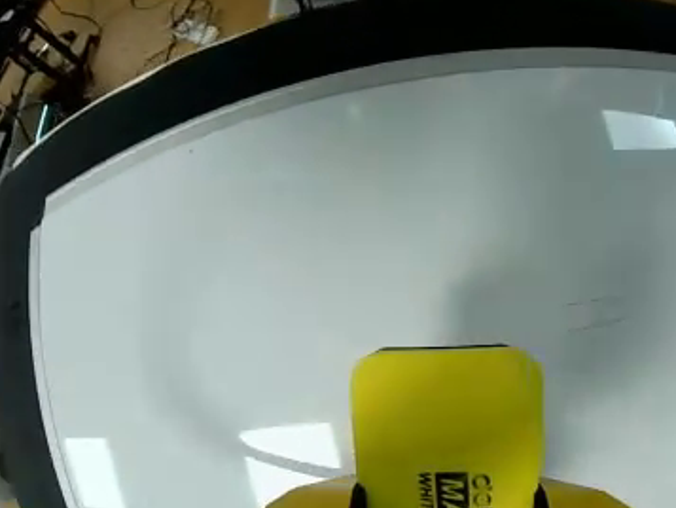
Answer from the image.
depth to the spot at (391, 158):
0.20 m
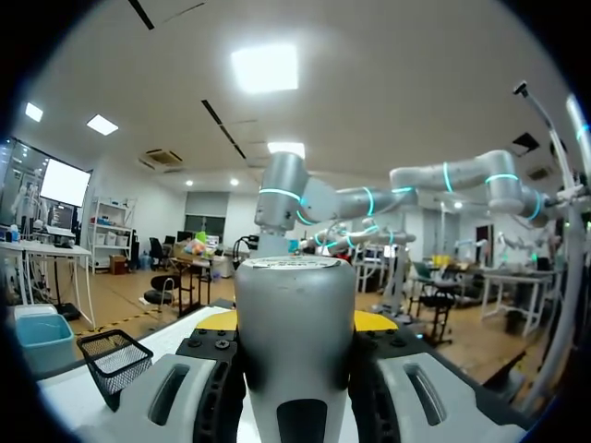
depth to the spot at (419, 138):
2.26 m
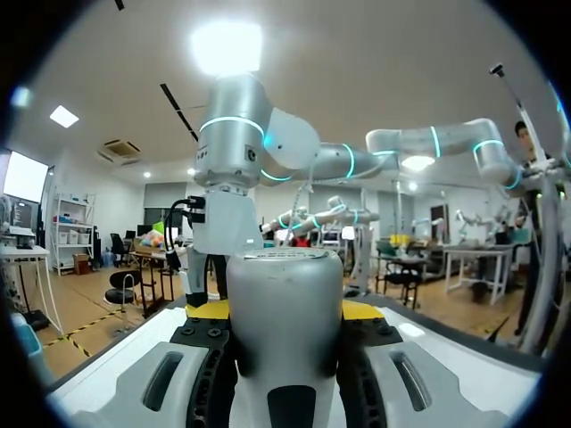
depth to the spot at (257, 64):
1.36 m
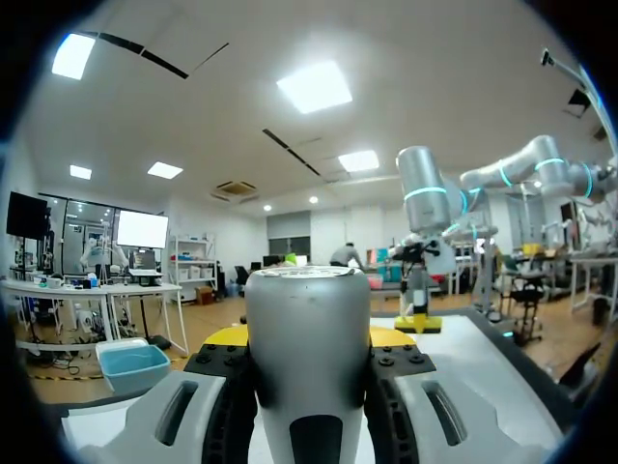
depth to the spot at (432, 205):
0.36 m
